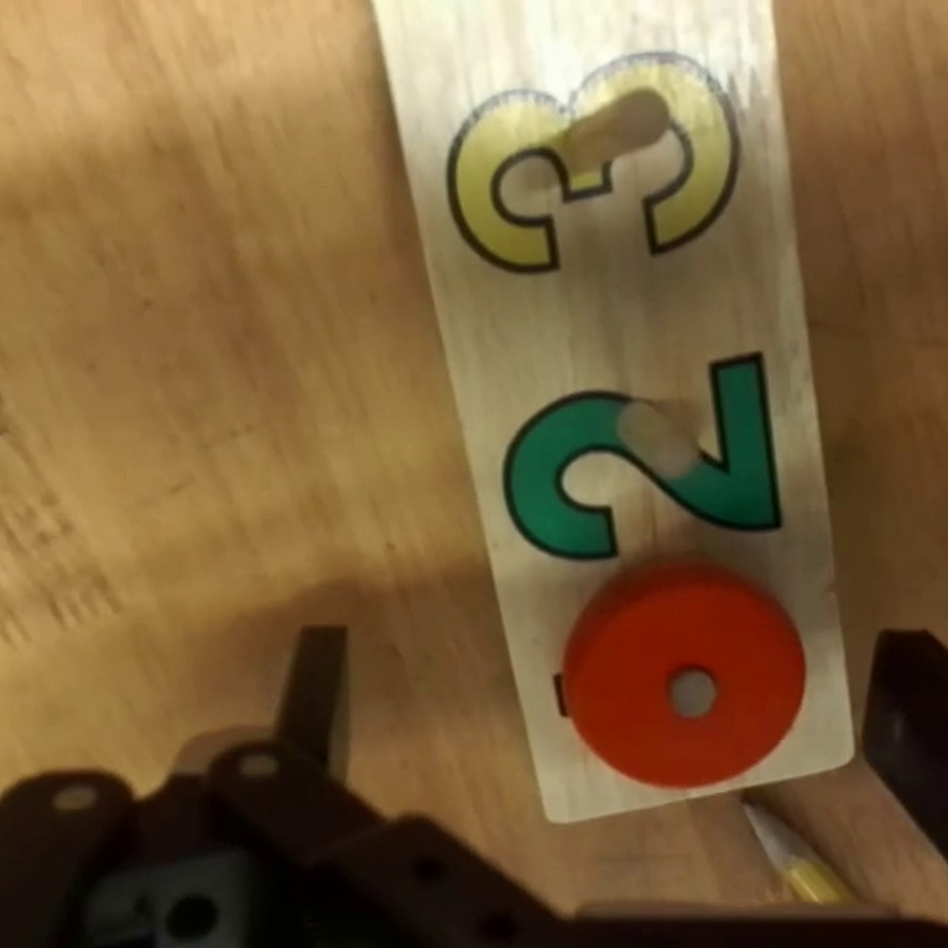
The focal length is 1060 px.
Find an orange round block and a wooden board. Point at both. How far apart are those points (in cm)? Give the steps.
Orange round block: at (677, 619), depth: about 15.8 cm
Wooden board: at (613, 272), depth: about 15.5 cm
Gap across the image: about 5.2 cm
Depth gap = 15.8 - 15.5 = 0.3 cm
Straight-line distance = sqrt(gap across the image^2 + depth gap^2) = sqrt(5.2^2 + 0.3^2) = 5.2 cm
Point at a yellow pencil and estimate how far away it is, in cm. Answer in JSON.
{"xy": [792, 854], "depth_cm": 18.9}
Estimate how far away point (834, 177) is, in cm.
16.2
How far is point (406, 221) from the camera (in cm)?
16.3
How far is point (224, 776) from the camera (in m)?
0.115
